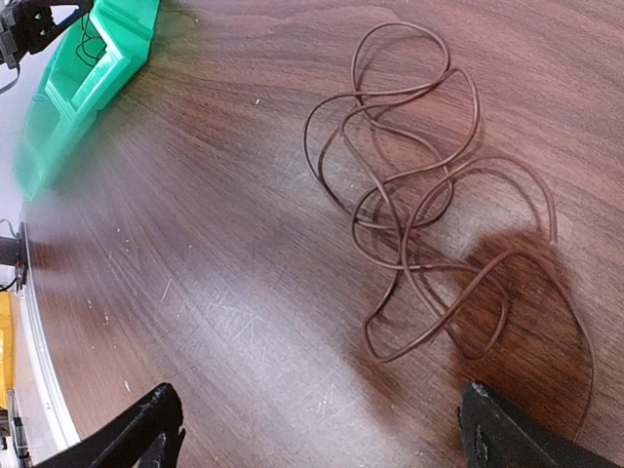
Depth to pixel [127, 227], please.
approximately 0.230 m
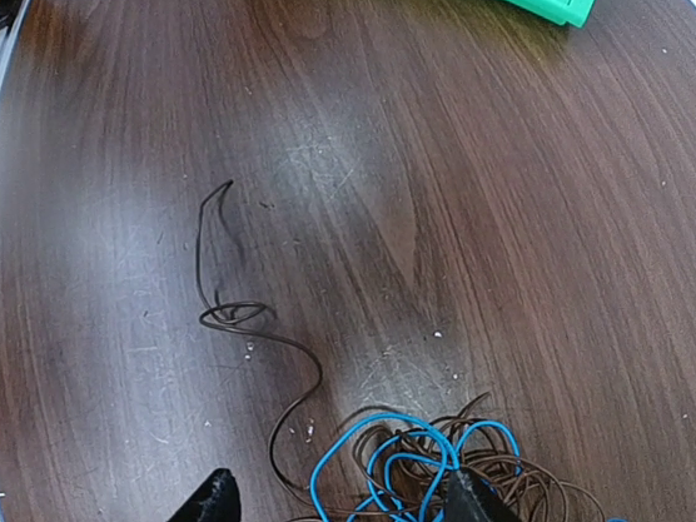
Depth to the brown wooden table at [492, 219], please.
approximately 0.218 m
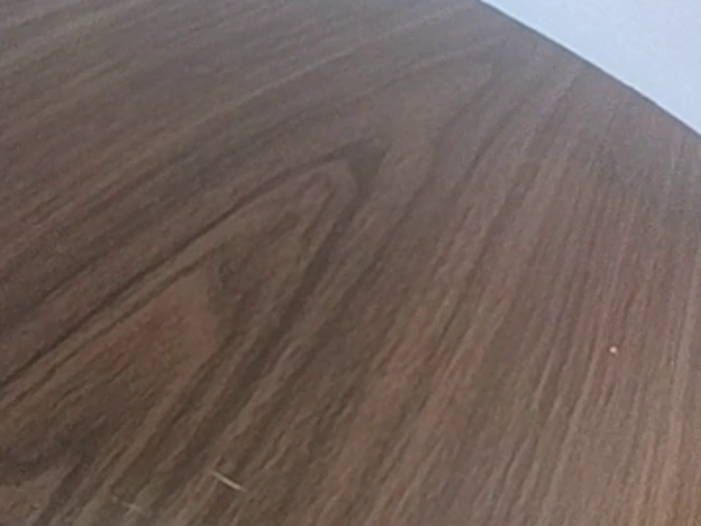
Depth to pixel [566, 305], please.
approximately 0.206 m
